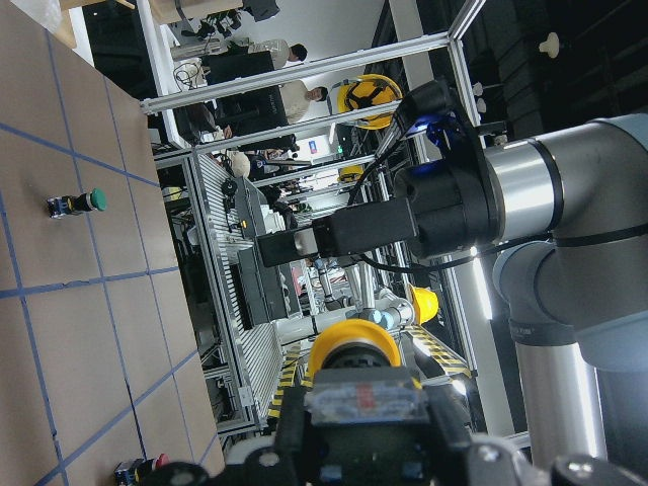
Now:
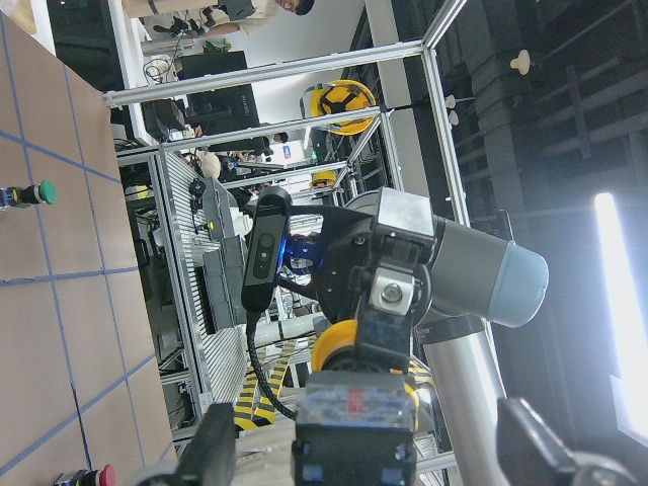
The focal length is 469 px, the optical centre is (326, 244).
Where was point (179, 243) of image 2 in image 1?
[215, 242]
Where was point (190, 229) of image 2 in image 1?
[224, 228]
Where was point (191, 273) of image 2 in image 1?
[227, 271]
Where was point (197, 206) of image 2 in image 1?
[230, 205]
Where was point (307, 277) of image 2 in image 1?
moved
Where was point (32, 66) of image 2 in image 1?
[76, 80]
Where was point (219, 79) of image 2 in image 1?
[247, 82]
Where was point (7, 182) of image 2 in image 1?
[61, 192]
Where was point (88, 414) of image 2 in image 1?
[141, 407]
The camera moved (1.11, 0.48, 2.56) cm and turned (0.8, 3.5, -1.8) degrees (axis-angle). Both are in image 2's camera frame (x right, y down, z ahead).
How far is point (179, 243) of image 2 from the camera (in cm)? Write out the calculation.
In image 1: (215, 242)
Lens distortion: small
Without the rotation = (215, 242) rotated by (-0.8, -3.5, 1.8) degrees = (184, 245)
Parallax in x = 184 - 179 = 5 px, too small to triangulate
Depth: about 184.9 cm
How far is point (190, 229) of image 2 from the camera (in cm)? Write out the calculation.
In image 1: (224, 228)
Lens distortion: small
Without the rotation = (224, 228) rotated by (-0.8, -3.5, 1.8) degrees = (194, 231)
Parallax in x = 194 - 190 = 4 px, too small to triangulate
Depth: about 207.9 cm
